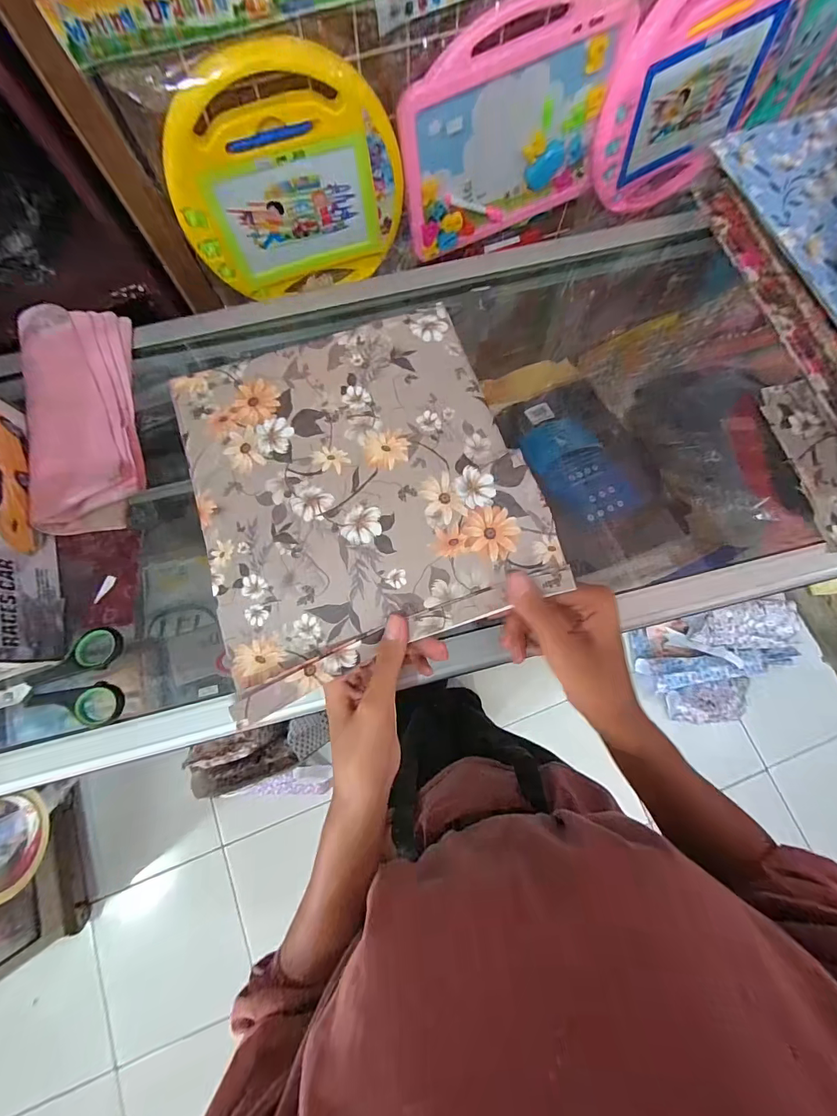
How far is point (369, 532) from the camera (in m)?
0.273
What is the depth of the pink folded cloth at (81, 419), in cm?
36.4
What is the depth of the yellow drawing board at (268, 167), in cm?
52.2
